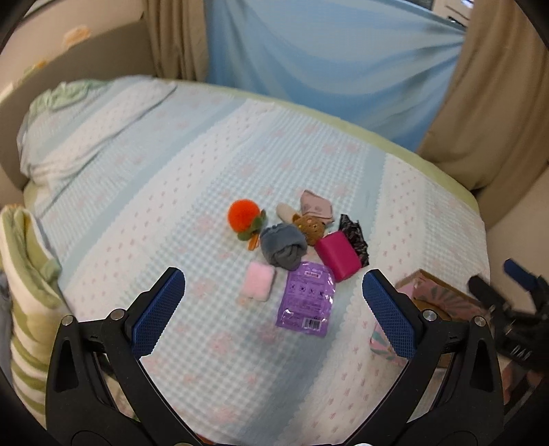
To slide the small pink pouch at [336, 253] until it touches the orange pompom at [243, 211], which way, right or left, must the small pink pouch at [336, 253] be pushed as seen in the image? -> left
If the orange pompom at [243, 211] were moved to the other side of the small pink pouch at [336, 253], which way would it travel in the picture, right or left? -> right
